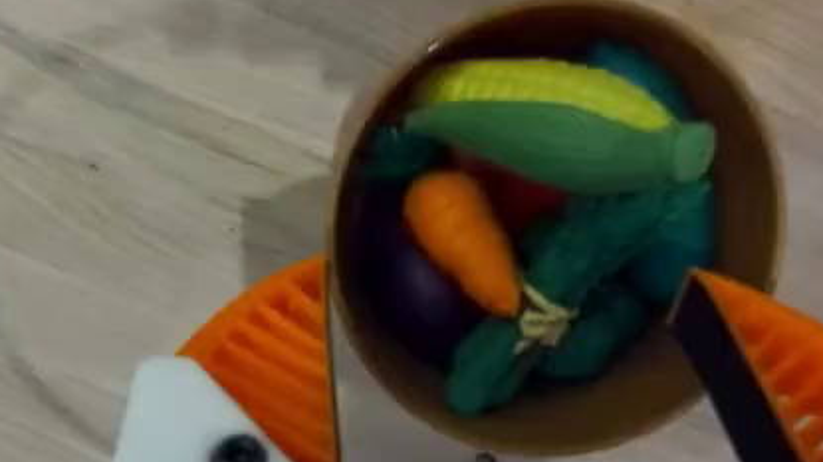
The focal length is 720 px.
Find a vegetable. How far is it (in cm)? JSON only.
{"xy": [449, 217], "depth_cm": 22.9}
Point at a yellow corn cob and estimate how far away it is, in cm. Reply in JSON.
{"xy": [488, 80], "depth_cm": 21.0}
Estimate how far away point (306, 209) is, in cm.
32.4
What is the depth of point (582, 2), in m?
0.205
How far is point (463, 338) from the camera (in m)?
0.245
